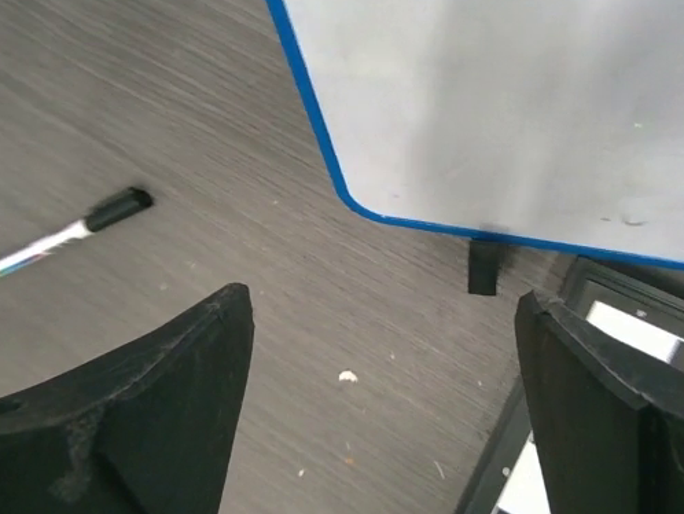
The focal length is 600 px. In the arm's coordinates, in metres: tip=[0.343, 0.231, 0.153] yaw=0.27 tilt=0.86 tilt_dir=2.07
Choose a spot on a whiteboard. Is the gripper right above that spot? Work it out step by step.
Whiteboard: pixel (647, 76)
Spot straight below the gripper: (463, 252)
Offset right in the image: about 0.067 m
Offset up in the image: about 0.059 m
Image right, in the arm's axes = (cos(yaw), sin(yaw)) = (cos(0.27), sin(0.27)) = (0.964, 0.267)
Image up, in the arm's axes = (-sin(yaw), cos(yaw)) = (-0.267, 0.964)
Move = offset right * image right + offset up * image up = 0.067 * (0.964, 0.267) + 0.059 * (-0.267, 0.964) = (0.049, 0.075) m
New position = tip + move = (0.343, 0.231) + (0.049, 0.075) = (0.392, 0.306) m
Length of the move = sqrt(0.049^2 + 0.075^2) = 0.090 m
Lined up (within 0.02 m)? 0.090 >= 0.02, so no
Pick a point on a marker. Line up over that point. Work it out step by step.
Marker: pixel (129, 201)
Spot straight below the gripper: (463, 252)
Offset right in the image: about -0.181 m
Offset up in the image: about 0.025 m
Image right, in the arm's axes = (cos(yaw), sin(yaw)) = (cos(0.27), sin(0.27)) = (0.964, 0.267)
Image up, in the arm's axes = (-sin(yaw), cos(yaw)) = (-0.267, 0.964)
Move = offset right * image right + offset up * image up = -0.181 * (0.964, 0.267) + 0.025 * (-0.267, 0.964) = (-0.181, -0.024) m
New position = tip + move = (0.343, 0.231) + (-0.181, -0.024) = (0.162, 0.207) m
Length of the move = sqrt((-0.181)^2 + (-0.024)^2) = 0.183 m
Lined up to begin with (within 0.02 m)? 0.183 >= 0.02, so no
